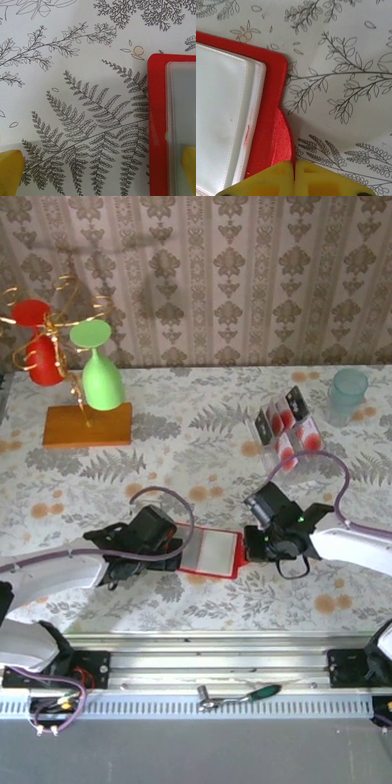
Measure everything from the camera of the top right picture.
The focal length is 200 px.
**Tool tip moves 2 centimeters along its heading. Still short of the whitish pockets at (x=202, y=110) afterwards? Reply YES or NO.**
YES.

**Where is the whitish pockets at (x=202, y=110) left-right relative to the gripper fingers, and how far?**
About 5.7 centimeters left, I think.

